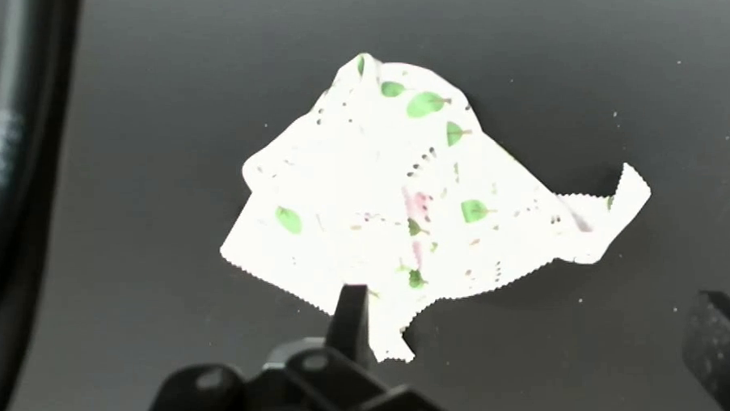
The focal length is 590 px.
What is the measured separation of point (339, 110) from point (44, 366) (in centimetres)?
30.3

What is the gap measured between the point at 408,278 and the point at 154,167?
0.17 metres

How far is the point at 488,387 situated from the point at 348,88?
0.18 metres

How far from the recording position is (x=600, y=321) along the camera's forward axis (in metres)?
0.29

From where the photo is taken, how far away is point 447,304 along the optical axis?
1.049 feet

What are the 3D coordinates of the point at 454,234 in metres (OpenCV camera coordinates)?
(0.044, 0.014, 0.289)

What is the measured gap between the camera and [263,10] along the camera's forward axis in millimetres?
312

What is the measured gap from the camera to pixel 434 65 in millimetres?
291

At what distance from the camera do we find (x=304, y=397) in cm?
10.7

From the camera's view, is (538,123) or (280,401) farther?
(538,123)

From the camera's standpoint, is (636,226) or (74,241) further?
(74,241)

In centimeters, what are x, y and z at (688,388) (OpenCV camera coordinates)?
(16.7, 9.5, 28.9)

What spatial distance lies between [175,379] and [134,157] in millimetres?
274

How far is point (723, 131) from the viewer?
25.6 centimetres

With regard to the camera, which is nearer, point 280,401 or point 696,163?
point 280,401

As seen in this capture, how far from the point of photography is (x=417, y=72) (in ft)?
0.95

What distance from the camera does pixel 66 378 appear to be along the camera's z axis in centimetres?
42.4

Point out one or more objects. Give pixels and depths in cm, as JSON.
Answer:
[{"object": "cloth", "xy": [385, 188], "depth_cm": 27.0}]
